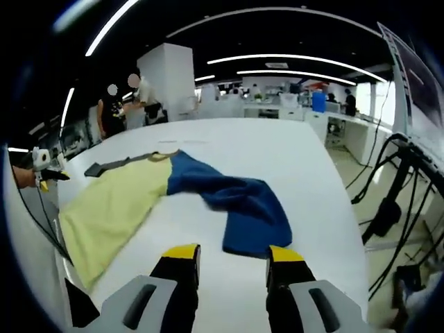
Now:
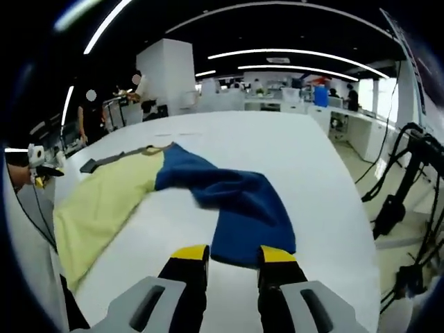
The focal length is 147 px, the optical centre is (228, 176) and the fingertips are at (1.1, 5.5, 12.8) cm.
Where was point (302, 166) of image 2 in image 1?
[298, 172]
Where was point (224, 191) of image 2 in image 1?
[231, 196]
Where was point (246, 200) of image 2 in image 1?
[251, 203]
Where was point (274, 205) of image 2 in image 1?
[273, 207]
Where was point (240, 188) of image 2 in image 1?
[245, 193]
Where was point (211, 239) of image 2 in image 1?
[222, 236]
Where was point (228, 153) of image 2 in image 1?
[229, 160]
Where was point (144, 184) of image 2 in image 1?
[157, 189]
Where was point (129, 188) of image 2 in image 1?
[142, 193]
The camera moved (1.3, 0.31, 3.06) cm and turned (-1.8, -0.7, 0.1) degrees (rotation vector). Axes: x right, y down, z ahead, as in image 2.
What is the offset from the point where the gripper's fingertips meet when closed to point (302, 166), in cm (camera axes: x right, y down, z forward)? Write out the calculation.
Match in image 1: (298, 172)
Lens distortion: small
Corrected for the turn = (298, 172) rotated by (1.8, 0.7, -0.1) degrees = (300, 167)
Shift in x = 300 − 302 = -2 px, too small to triangulate
Depth ≈ 25.6 cm
Right of the camera ≈ 14.3 cm
Down from the camera ≈ -2.0 cm
From the fingertips = (right, down, depth) − fingertips = (14.3, -2.0, 25.6) − (1.1, 5.5, 12.8) = (13.2, -7.5, 12.8) cm
Between the fingers? no
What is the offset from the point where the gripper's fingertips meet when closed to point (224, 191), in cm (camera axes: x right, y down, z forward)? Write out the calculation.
Match in image 1: (231, 196)
Lens distortion: small
Corrected for the turn = (231, 196) rotated by (1.8, 0.7, -0.1) degrees = (233, 191)
Shift in x = 233 − 224 = 9 px, too small to triangulate
Depth ≈ 19.1 cm
Right of the camera = (x − centre x) × depth / focal length = (224 − 228) × 19.1 / 147 = -0.5 cm
Down from the camera = (y − centre y) × depth / focal length = (191 − 176) × 19.1 / 147 = 1.9 cm
From the fingertips = (right, down, depth) − fingertips = (-0.5, 1.9, 19.1) − (1.1, 5.5, 12.8) = (-1.6, -3.6, 6.3) cm
Between the fingers? no
